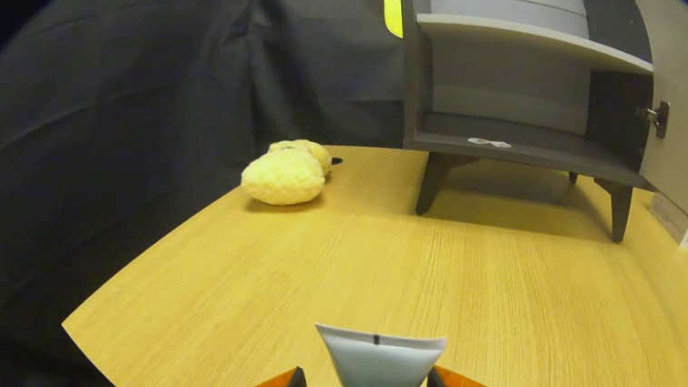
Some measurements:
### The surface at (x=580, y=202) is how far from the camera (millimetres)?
Approximately 420 millimetres.

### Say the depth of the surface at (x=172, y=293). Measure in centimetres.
Its depth is about 28.4 centimetres.

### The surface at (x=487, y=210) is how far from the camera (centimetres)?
The camera is 40.2 centimetres from the surface at (x=487, y=210).

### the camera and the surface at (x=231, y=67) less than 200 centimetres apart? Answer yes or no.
Yes

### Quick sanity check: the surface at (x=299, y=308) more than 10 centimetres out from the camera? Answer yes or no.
Yes

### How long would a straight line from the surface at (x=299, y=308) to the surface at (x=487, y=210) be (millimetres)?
Roughly 309 millimetres.

